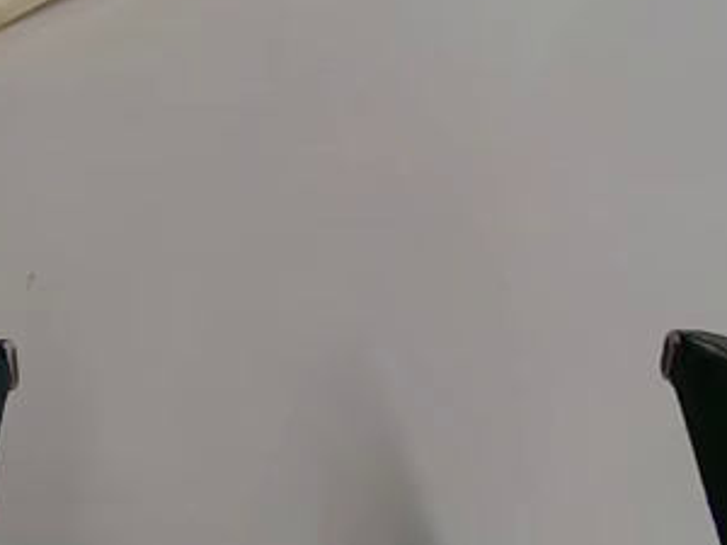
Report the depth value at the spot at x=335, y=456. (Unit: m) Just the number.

0.164

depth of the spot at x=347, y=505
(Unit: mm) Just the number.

157

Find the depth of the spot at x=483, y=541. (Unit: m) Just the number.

0.153

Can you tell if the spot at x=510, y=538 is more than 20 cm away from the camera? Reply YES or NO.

NO

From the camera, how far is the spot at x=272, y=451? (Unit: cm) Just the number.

16.4

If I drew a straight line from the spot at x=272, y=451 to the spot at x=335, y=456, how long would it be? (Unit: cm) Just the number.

1.1

